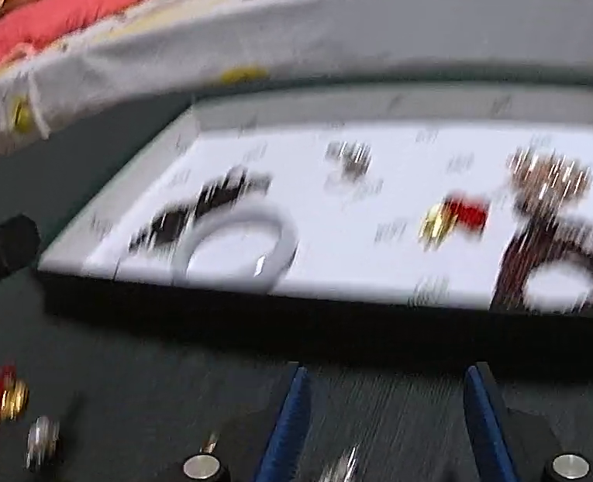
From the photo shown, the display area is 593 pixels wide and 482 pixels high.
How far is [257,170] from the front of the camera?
332 millimetres

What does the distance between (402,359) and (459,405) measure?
1.17 inches

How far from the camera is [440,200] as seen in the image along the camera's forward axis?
0.836ft

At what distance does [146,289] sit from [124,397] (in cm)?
5.1

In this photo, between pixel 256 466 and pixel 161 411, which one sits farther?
pixel 161 411

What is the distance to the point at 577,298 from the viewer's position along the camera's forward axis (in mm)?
176

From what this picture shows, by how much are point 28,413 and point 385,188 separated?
0.236 m

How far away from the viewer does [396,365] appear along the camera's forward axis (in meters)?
0.179

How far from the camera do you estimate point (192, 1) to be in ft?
2.947

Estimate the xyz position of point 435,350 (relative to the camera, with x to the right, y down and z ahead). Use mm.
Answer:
(50, 41, 168)

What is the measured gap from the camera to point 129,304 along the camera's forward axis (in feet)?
0.732

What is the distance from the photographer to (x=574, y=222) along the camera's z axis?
19.5 centimetres

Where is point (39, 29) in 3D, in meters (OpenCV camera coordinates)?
(-0.724, -0.564, 1.077)

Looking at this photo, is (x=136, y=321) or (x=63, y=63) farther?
(x=63, y=63)

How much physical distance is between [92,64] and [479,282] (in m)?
0.770

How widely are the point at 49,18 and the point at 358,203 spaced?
127.5 cm

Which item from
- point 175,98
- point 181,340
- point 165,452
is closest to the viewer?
point 165,452

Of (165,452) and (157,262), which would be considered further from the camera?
(157,262)

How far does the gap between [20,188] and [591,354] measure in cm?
54.5

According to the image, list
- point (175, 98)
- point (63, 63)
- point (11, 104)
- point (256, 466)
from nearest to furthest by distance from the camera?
point (256, 466) → point (175, 98) → point (63, 63) → point (11, 104)

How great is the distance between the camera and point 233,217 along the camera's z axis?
281mm

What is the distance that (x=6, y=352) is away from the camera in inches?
9.82

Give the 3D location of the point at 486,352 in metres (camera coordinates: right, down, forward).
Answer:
(0.068, 0.041, 0.160)
